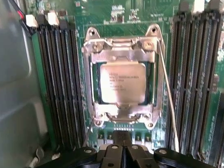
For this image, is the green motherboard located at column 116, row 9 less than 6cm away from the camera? no
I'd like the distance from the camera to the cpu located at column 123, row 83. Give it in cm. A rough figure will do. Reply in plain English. The cpu located at column 123, row 83 is at a depth of 15cm.
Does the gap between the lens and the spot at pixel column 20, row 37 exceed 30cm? no
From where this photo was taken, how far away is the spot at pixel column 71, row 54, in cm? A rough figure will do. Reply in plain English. Relative to the camera, the spot at pixel column 71, row 54 sits at a depth of 16cm.
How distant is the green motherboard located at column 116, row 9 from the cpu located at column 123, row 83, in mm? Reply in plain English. The Euclidean distance from the cpu located at column 123, row 83 to the green motherboard located at column 116, row 9 measures 66mm.
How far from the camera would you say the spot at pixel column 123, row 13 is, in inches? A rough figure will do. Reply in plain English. The camera sees the spot at pixel column 123, row 13 at a depth of 6in.
